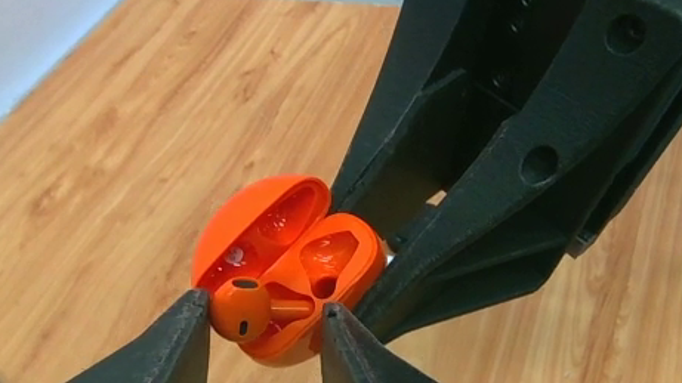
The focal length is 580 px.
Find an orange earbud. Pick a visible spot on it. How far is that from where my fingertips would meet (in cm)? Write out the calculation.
Where the fingertips would meet: at (263, 309), depth ≈ 14.9 cm
Orange earbud: at (246, 309), depth ≈ 14.3 cm
Ahead = object depth - fingertip depth = 14.3 - 14.9 = -0.6 cm
Right of the fingertips ≈ -0.4 cm
Down from the fingertips ≈ -0.1 cm
Distance = sqrt(ahead^2 + right^2 + down^2) = sqrt((-0.6)^2 + (-0.4)^2 + (-0.1)^2) = 0.7 cm
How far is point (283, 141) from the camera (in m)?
0.543
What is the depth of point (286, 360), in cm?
15.9
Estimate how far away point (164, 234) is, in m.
0.504
